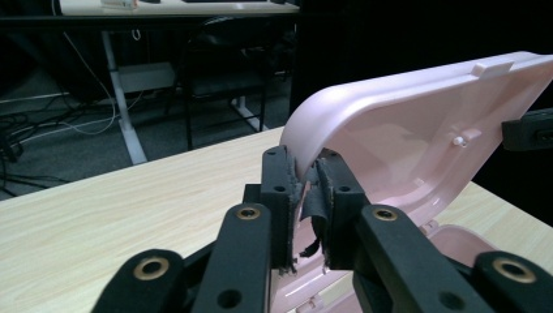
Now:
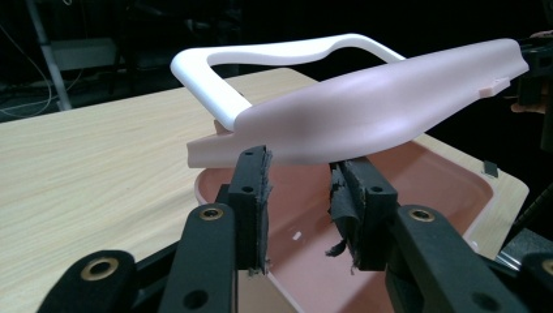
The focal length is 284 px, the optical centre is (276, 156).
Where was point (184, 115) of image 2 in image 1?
[246, 174]
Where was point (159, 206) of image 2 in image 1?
hidden
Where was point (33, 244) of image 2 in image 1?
out of view
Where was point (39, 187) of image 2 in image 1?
[109, 266]
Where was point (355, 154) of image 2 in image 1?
moved
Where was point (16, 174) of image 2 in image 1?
[89, 247]
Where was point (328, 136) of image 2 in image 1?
moved
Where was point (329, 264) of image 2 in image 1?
out of view
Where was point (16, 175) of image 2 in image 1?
[89, 249]
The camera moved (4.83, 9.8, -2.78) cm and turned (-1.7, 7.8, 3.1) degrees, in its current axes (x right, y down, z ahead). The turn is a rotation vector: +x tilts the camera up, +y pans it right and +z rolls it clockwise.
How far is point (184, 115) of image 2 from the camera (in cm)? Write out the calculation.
Same point in image 1: (246, 174)
Lens distortion: small
Without the rotation = (246, 174) rotated by (1.7, -7.8, -3.1) degrees = (207, 169)
Parallax in y = 169 - 115 = 54 px
Pixels from centre = 169 - 156 = 13 px
Depth = (focal length * move down - pixels from centre * move ahead) / parallax = (284 * 9.8 - 13 * (-2.78)) / 54 = (2783.2 - (-36.14)) / 54 = 2819.34 / 54 = 52.2 cm
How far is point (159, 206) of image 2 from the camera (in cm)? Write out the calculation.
Same point in image 1: hidden, so can't triangulate
Depth ~ 34.2 cm
